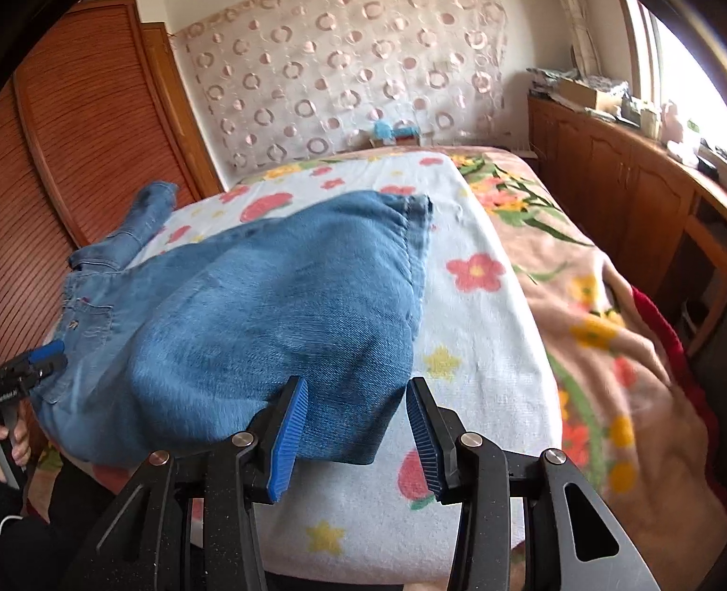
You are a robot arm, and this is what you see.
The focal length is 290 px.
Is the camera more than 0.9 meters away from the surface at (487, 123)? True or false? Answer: true
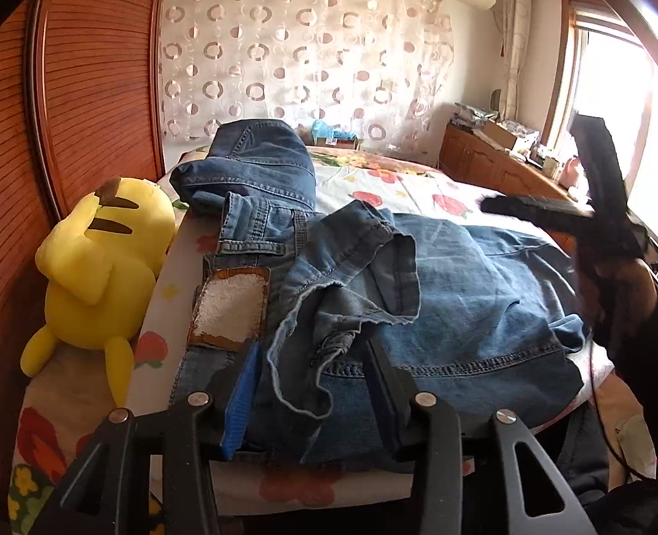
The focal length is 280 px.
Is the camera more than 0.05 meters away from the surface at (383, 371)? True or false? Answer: true
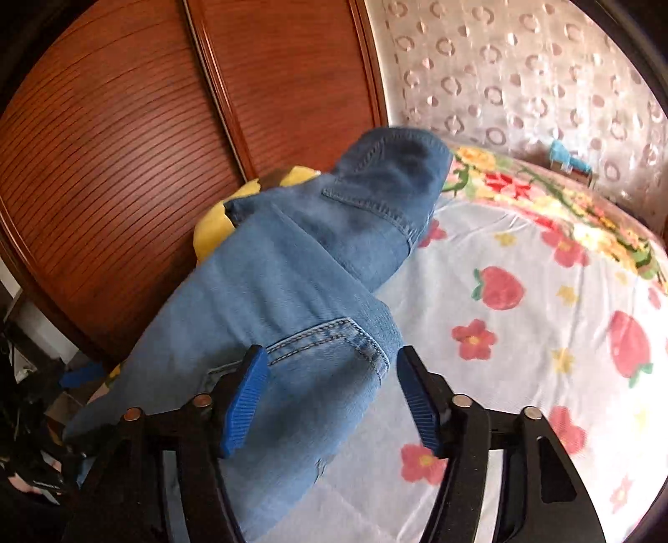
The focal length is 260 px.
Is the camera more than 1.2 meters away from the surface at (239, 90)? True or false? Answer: false
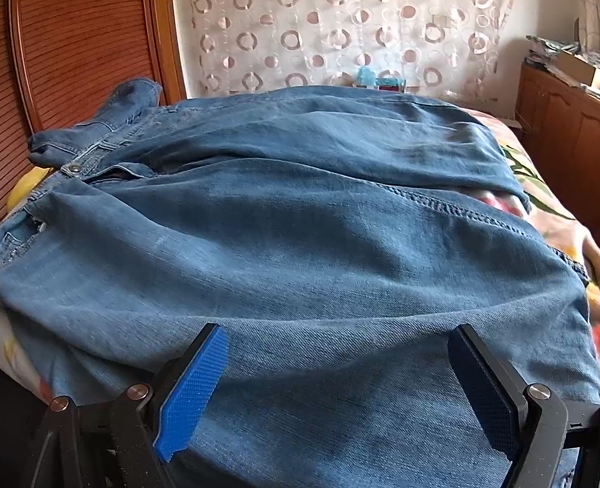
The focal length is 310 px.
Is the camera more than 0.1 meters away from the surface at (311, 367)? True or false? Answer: true
